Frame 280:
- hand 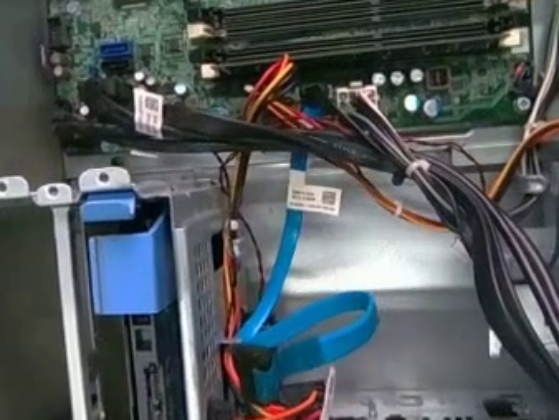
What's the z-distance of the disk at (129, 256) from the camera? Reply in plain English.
The camera sees the disk at (129, 256) at a depth of 0.209 meters.

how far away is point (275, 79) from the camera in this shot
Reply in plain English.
The image puts point (275, 79) at a depth of 0.273 meters.

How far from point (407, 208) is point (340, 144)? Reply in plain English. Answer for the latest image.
Measured point to point, point (340, 144) and point (407, 208) are 0.081 meters apart.

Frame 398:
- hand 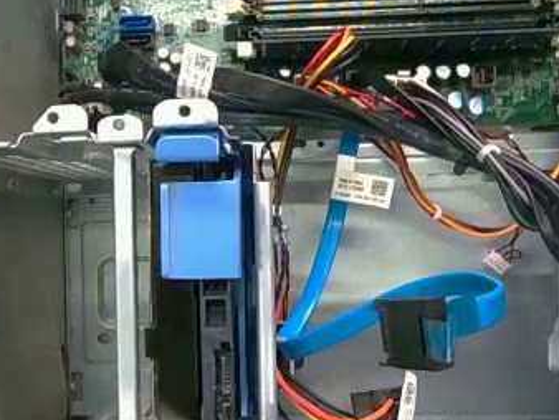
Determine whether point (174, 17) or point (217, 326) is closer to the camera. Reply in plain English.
Of point (217, 326) and point (174, 17), the one nearer the lens is point (217, 326).

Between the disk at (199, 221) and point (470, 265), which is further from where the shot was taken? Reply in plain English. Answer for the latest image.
Depth comparison of point (470, 265) and the disk at (199, 221): the farther is point (470, 265).

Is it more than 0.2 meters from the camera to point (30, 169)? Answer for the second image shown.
Yep

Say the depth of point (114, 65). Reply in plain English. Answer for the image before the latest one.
Looking through the camera, point (114, 65) is about 0.338 meters away.

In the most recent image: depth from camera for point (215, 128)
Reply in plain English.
From where the picture was taken, point (215, 128) is about 0.176 meters away.

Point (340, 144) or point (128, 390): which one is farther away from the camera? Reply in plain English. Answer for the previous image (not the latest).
Given point (340, 144) and point (128, 390), the farther one from the lens is point (340, 144).

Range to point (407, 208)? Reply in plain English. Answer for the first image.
The z-distance from the camera to point (407, 208) is 0.346 meters.

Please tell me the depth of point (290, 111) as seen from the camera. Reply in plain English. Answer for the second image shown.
Along the camera's viewing axis, point (290, 111) is 0.249 meters out.

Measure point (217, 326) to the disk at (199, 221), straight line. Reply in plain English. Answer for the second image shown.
The actual distance between point (217, 326) and the disk at (199, 221) is close to 0.030 meters.

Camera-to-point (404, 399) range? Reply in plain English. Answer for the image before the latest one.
The depth at point (404, 399) is 0.360 meters.

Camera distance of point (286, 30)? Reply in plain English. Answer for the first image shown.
Along the camera's viewing axis, point (286, 30) is 0.329 meters out.

